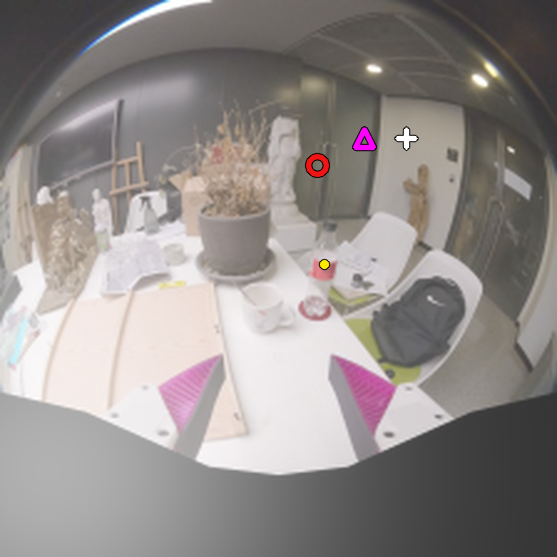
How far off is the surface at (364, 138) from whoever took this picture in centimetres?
293.4 cm
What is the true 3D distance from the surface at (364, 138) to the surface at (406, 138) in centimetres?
76.7 cm
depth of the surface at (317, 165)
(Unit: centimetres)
296.4 cm
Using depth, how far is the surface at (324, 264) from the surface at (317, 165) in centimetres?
305.4 cm
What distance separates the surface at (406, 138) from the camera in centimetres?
253.9 cm
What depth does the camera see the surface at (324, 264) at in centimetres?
45.4 cm
